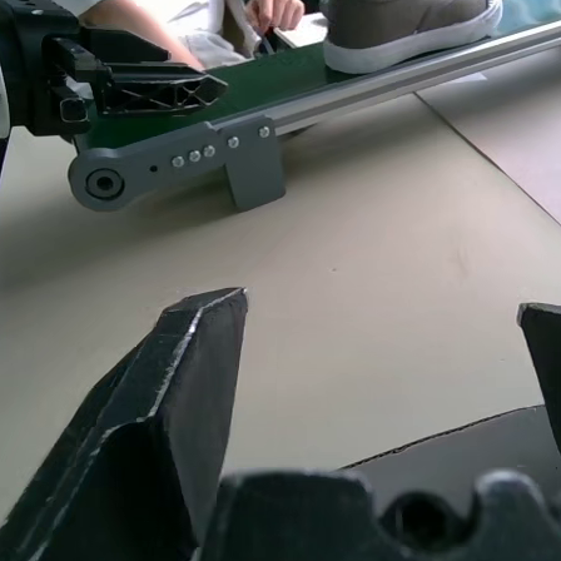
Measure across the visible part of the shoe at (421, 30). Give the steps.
True span ≈ 12.8 cm
Opposite edges: (328, 30), (494, 30)
Span in the image = 494 - 328 = 166 px
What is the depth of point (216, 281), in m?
0.30
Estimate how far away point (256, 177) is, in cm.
34.2
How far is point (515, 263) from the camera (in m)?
0.31
